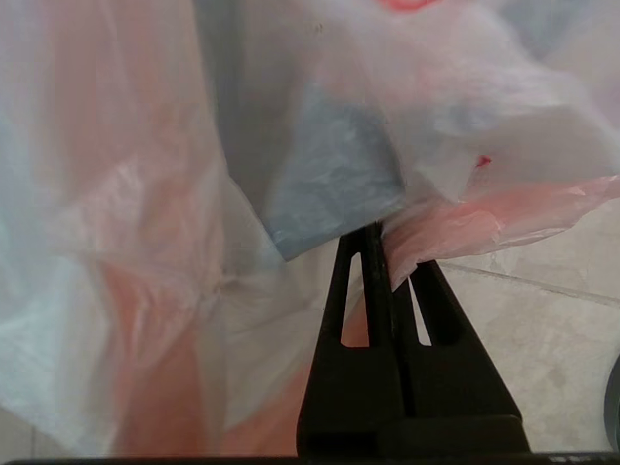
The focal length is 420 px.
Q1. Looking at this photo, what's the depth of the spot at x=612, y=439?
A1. ~36.9 cm

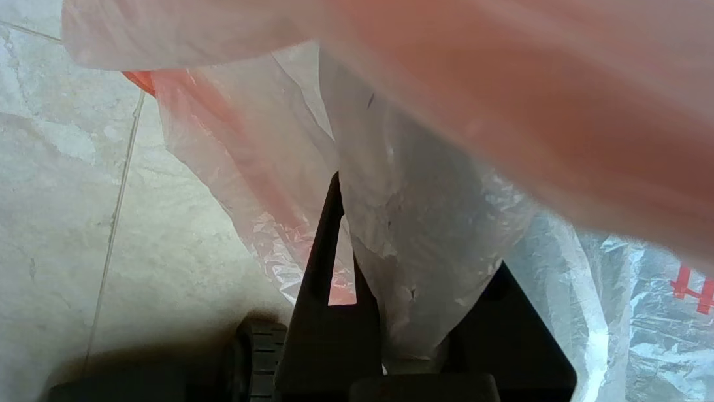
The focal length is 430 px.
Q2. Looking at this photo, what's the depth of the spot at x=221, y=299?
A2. ~53.9 cm

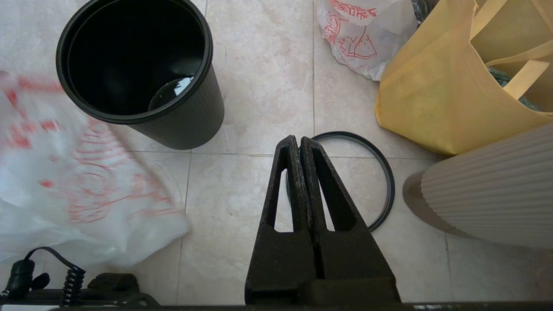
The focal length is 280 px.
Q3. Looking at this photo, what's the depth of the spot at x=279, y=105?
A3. ~70.1 cm

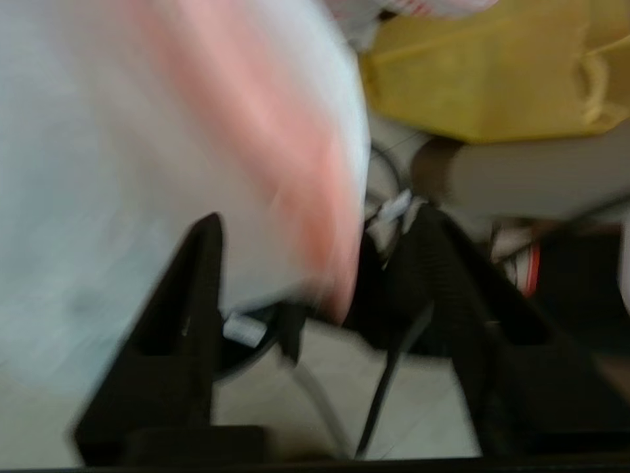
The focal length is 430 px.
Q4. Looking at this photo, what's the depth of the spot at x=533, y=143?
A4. ~68.4 cm

